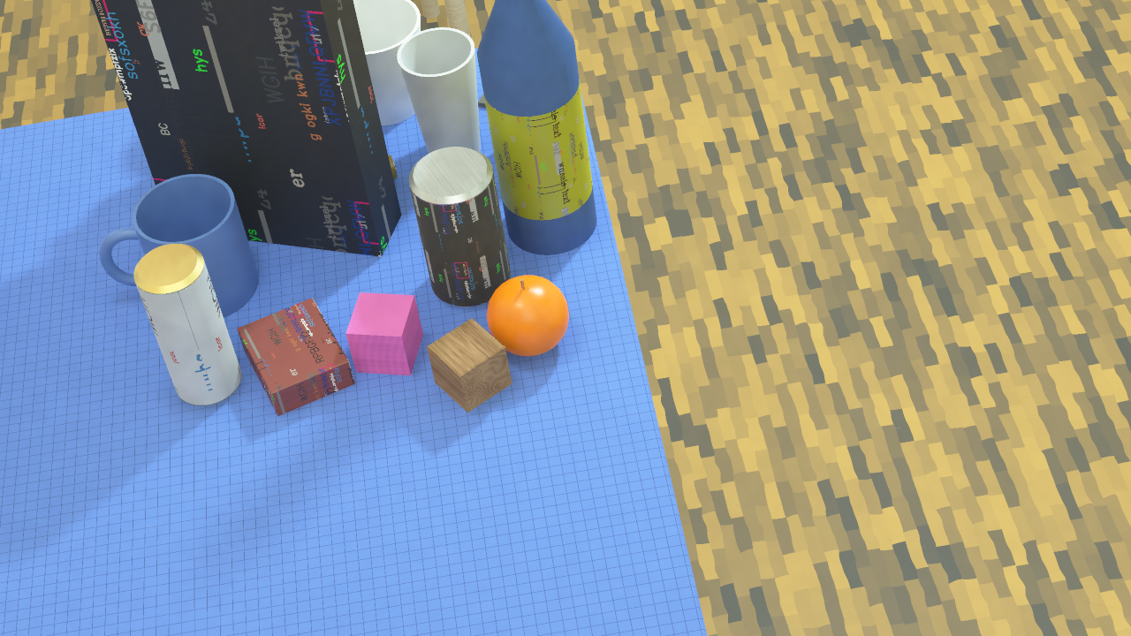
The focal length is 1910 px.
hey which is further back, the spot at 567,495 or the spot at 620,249 The spot at 620,249.
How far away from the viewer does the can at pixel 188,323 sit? Approx. 1.43 m.
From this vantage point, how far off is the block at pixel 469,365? Approx. 1.45 m.
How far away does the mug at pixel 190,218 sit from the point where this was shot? Approx. 1.59 m.
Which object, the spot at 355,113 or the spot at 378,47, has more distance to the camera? The spot at 378,47.
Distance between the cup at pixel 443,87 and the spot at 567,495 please Approx. 0.39 m.
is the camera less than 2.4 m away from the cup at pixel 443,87 Yes.
